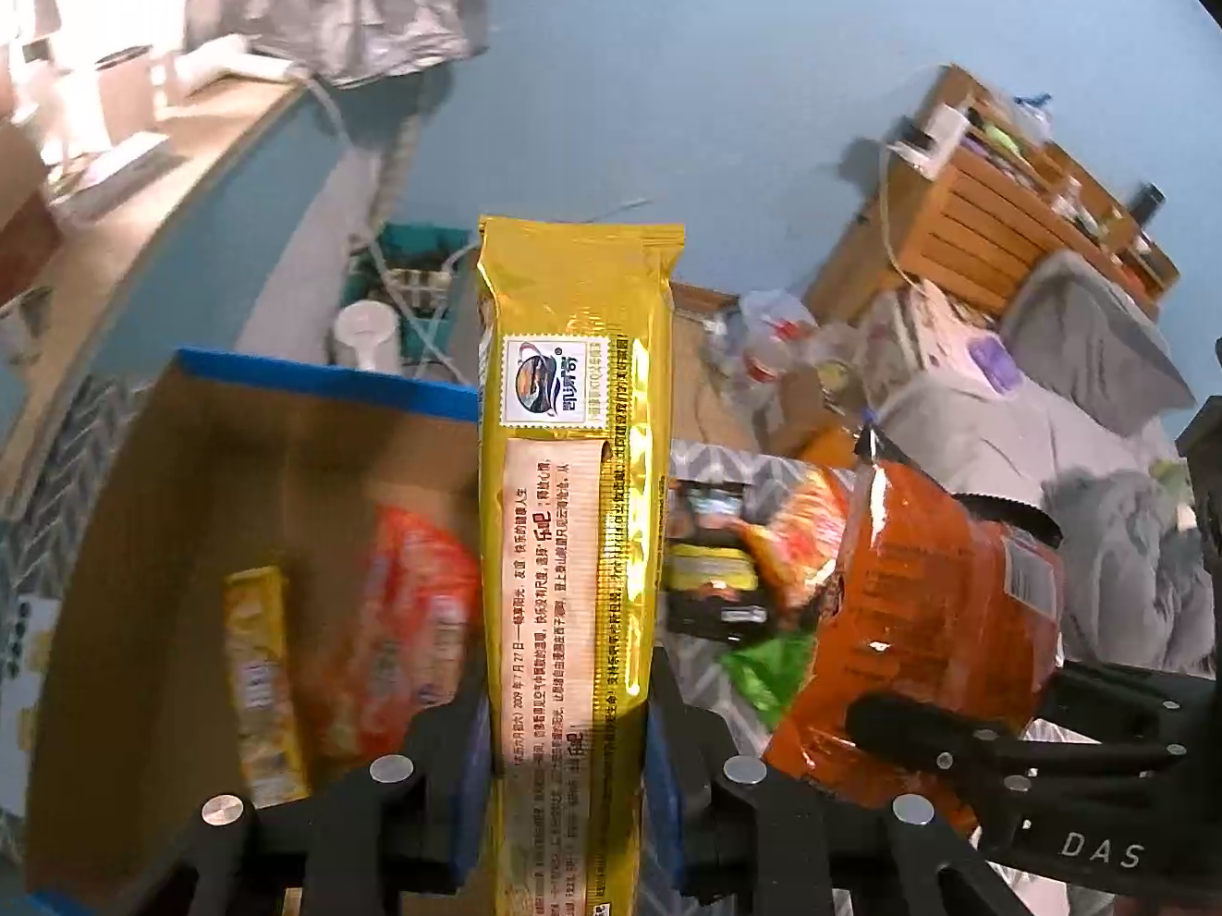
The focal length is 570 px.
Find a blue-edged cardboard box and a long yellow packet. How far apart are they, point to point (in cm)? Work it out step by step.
Blue-edged cardboard box: at (131, 540), depth ≈ 23.7 cm
Long yellow packet: at (570, 540), depth ≈ 9.7 cm
Offset across the image ≈ 22.9 cm
Depth offset = 23.7 - 9.7 = 14.0 cm
Straight-line distance = √(offset across the image² + depth offset²) = √(22.9² + 14.0²) = 26.8 cm
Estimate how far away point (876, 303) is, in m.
1.116
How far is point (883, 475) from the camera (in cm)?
16.4
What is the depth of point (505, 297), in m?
0.096
